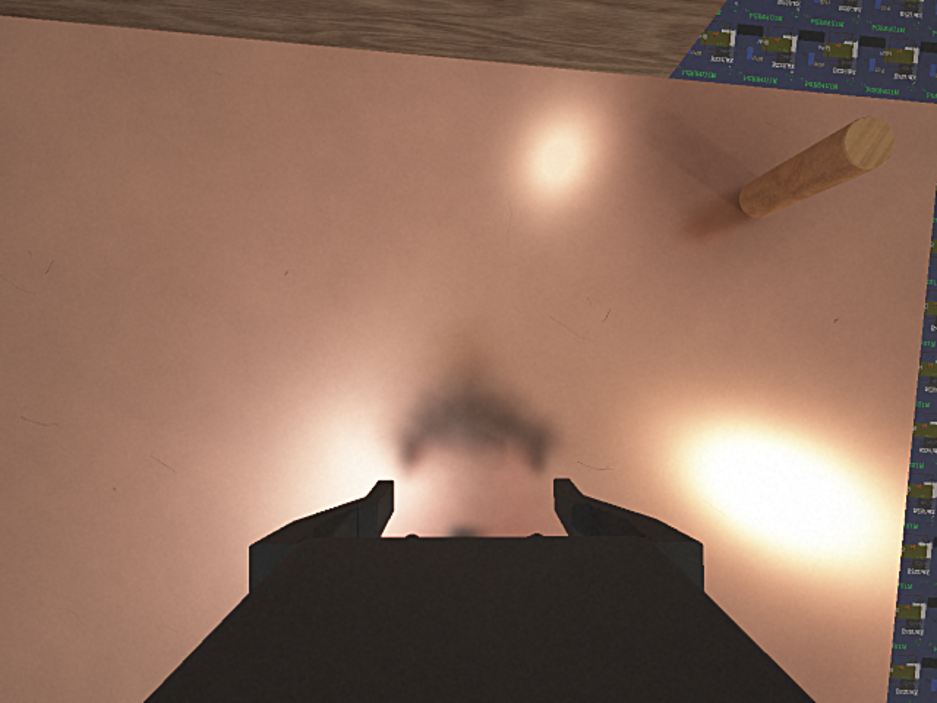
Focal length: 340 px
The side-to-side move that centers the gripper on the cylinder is 140 millimetres to the right.
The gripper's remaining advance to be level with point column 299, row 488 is 20 millimetres.
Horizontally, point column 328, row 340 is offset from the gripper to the left.
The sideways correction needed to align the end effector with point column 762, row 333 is 151 millimetres to the right.
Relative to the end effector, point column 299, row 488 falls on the left.
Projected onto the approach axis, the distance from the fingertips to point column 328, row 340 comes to 18 millimetres.
